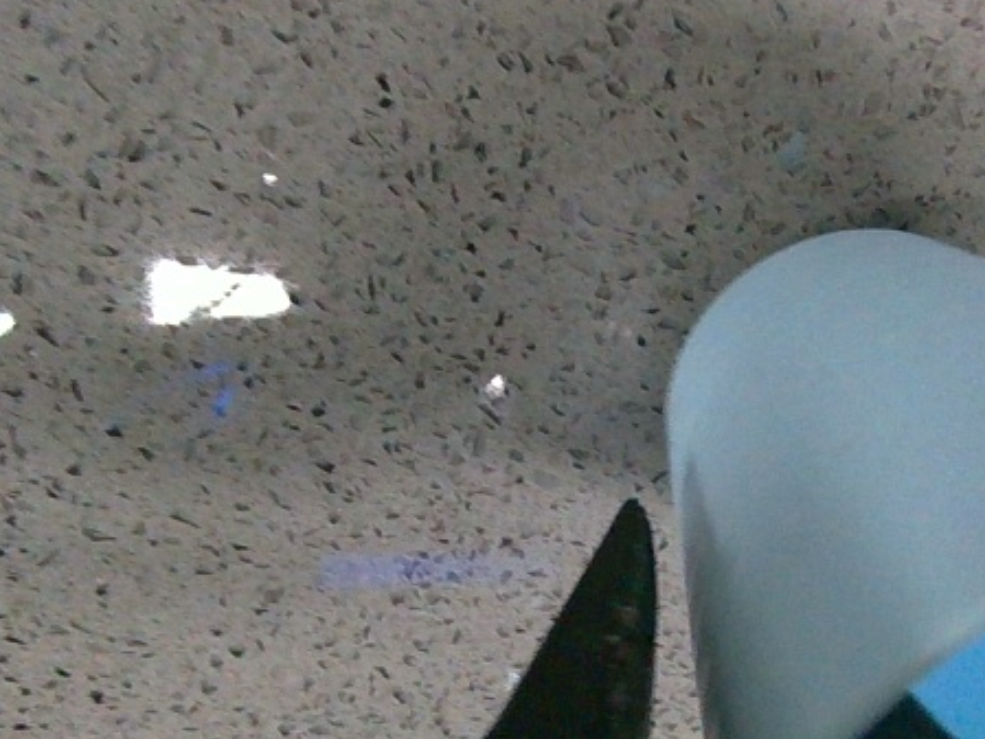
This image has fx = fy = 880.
finger alignment to the cup at (x=920, y=514) ... 0.017 m right; 0.025 m up
